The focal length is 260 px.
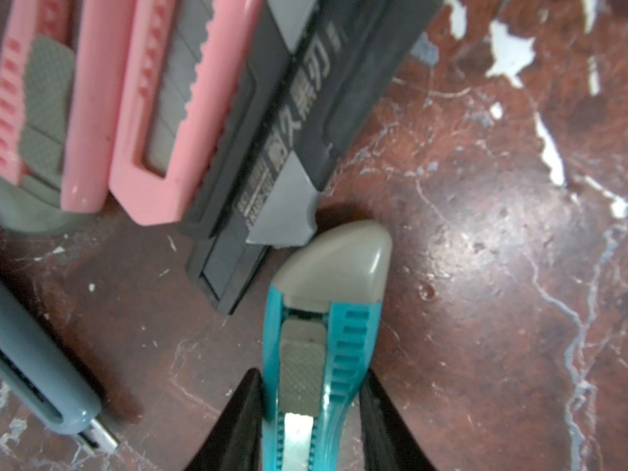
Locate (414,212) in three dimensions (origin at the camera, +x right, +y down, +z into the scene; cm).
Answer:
(2.9, -0.6, 7.6)

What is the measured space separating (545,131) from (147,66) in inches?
3.87

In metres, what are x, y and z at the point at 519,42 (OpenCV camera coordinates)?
(0.048, -0.042, 0.061)

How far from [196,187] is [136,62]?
0.030 metres

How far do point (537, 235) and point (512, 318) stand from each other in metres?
0.025

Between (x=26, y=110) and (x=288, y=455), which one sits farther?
(x=288, y=455)

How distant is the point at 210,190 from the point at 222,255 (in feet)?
0.061

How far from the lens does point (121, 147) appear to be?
0.069m

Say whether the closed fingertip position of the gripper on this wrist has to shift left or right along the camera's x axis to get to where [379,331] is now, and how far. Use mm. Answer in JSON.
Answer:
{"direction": "right", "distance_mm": 22}

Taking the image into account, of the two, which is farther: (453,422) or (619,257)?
(453,422)

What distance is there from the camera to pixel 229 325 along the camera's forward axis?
0.321 ft

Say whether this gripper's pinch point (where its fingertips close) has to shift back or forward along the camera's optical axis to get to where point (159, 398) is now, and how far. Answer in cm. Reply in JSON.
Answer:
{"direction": "forward", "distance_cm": 2.0}

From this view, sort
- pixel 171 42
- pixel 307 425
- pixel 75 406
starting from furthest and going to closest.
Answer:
pixel 75 406, pixel 307 425, pixel 171 42

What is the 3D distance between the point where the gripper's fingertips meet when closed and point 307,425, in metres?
0.013

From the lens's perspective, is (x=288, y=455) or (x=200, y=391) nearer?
(x=288, y=455)

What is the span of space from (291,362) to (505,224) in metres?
0.070

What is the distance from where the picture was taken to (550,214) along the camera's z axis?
7.1 cm

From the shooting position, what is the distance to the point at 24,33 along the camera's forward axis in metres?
0.063

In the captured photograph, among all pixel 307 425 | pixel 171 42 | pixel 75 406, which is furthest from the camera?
pixel 75 406

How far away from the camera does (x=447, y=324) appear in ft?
0.277

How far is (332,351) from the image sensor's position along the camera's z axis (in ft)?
0.252

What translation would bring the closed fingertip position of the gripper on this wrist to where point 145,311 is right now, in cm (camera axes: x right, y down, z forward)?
(-6.6, -2.2, 0.7)

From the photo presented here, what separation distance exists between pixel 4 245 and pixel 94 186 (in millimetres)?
70

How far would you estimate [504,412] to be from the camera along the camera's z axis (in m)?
0.091

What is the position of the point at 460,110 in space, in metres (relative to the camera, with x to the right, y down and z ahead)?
(0.037, -0.030, 0.067)

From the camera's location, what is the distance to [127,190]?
0.072 meters

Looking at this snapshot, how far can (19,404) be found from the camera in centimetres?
13.3
